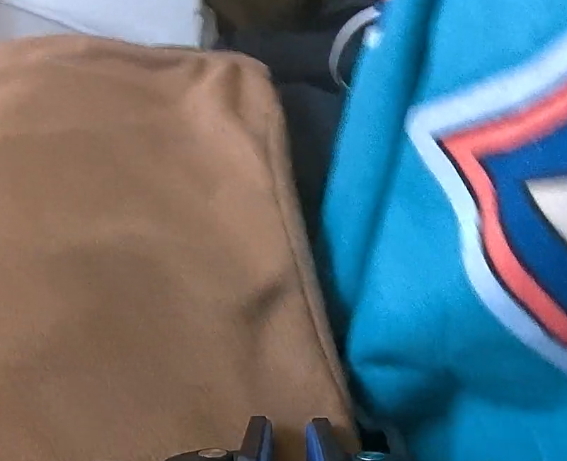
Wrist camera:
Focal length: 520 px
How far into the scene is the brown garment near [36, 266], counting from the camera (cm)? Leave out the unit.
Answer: 17.5
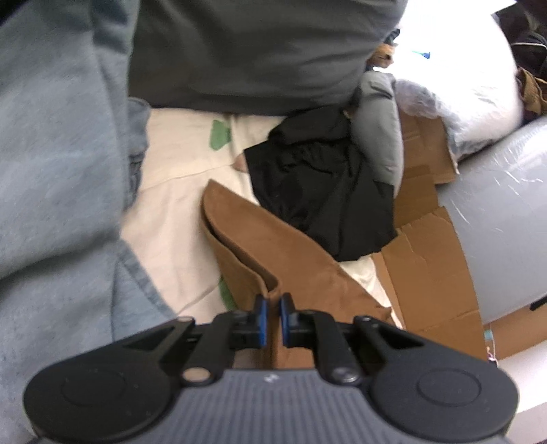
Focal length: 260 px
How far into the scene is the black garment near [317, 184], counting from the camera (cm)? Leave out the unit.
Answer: 35.1
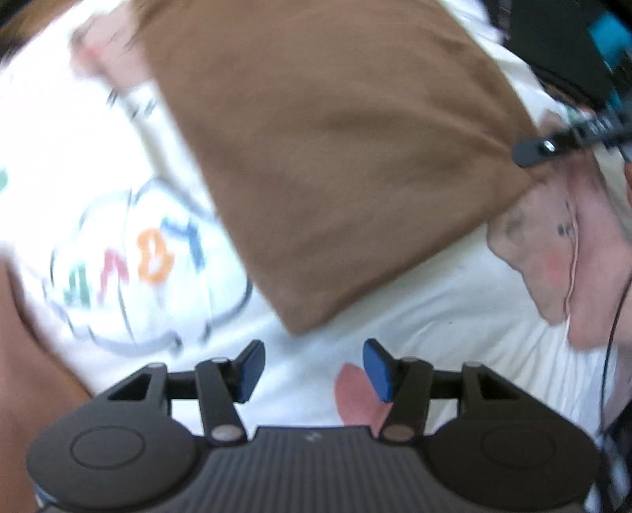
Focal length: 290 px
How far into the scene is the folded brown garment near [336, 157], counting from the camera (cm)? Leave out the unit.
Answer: 17.7
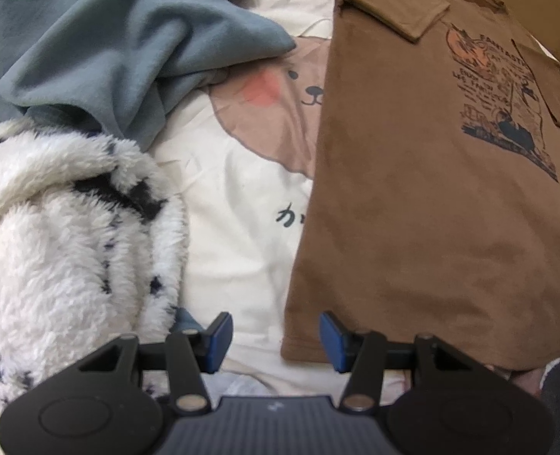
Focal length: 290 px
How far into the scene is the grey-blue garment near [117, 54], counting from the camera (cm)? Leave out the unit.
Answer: 16.7
